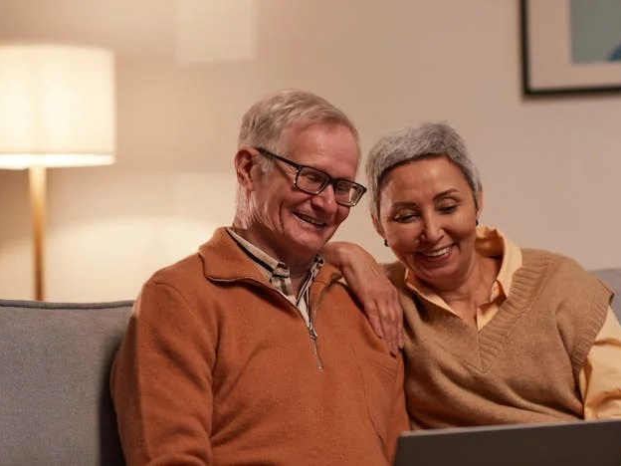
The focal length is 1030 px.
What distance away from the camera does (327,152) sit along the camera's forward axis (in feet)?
6.12

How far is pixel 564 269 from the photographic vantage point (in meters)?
2.08

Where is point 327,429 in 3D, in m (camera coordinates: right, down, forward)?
(0.03, 0.34, 1.78)

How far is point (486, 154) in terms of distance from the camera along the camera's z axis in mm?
2960

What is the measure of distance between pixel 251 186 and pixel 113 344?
39 cm

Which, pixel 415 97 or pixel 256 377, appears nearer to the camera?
pixel 256 377

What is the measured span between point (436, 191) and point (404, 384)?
0.39 m

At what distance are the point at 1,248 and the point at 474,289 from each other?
61.5 inches

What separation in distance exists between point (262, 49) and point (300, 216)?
1200mm

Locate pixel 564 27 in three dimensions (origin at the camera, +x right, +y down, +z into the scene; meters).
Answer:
(0.72, -0.58, 2.91)

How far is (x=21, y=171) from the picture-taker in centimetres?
304

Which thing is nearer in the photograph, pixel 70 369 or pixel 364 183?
pixel 70 369

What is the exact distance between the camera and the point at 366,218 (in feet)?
9.74

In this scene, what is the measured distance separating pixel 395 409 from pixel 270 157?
55 centimetres

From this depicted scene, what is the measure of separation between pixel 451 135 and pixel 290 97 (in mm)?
362

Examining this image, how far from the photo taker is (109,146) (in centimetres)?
272

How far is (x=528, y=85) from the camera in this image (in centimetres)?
293

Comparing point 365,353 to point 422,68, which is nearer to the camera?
point 365,353

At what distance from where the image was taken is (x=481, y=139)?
2.96 m

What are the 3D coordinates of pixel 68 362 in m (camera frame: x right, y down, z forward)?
(-0.43, 0.23, 1.81)

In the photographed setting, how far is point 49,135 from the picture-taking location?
8.61 ft
